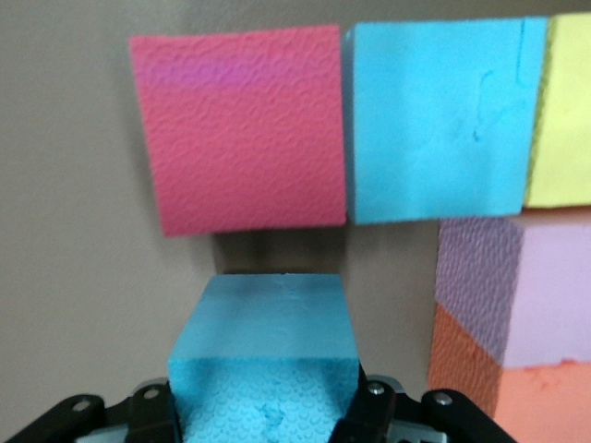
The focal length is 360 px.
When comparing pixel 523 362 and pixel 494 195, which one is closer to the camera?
pixel 494 195

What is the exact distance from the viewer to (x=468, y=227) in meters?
0.156

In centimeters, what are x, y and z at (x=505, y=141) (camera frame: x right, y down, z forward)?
(6.6, -2.6, 11.3)

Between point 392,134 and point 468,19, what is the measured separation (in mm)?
93

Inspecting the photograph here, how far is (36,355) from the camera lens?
189 mm

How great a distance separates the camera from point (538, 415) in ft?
0.489

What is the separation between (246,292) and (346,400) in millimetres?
59

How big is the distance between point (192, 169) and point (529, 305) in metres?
0.129

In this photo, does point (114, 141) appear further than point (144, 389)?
Yes

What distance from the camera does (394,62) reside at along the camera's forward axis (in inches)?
4.10

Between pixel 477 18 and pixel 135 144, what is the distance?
16.5 cm

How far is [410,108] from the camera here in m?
0.108

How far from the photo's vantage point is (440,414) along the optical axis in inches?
3.87

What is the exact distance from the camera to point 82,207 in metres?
0.169

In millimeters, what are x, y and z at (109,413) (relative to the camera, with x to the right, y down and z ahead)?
(-58, 58, 108)

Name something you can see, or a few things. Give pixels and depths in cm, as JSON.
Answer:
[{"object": "light blue block", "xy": [266, 351], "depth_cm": 10.7}, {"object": "purple block", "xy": [545, 287], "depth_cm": 12.9}, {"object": "red block", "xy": [239, 130], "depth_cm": 10.6}, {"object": "orange block", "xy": [545, 407], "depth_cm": 14.8}]

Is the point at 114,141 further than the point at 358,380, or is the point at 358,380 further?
the point at 114,141

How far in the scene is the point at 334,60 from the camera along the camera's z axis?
4.03 inches
